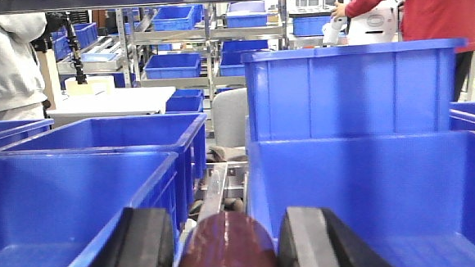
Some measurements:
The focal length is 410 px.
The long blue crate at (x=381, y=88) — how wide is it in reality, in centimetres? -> 13.8
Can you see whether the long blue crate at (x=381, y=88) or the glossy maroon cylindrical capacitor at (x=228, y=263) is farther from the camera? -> long blue crate
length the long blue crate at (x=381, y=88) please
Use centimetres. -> 30.5
